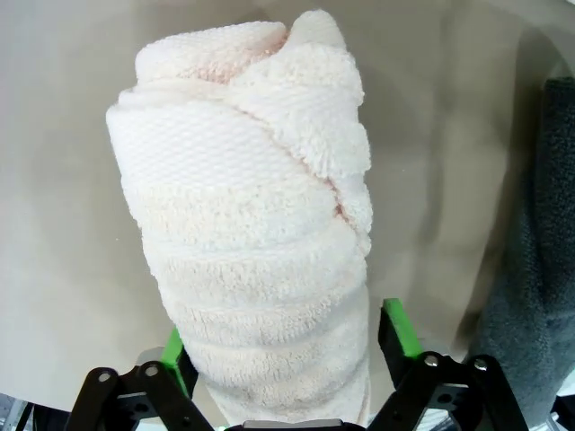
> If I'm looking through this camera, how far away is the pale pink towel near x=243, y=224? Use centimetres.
About 7.5 cm.
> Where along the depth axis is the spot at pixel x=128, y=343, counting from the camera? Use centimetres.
It's about 17.6 cm away.
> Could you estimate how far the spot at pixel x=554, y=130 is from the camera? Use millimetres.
About 104 mm from the camera.
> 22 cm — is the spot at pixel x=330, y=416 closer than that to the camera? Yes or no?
yes
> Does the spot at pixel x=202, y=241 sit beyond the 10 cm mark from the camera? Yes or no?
no
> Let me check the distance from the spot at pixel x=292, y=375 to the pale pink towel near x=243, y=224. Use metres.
It comes to 0.056 m.
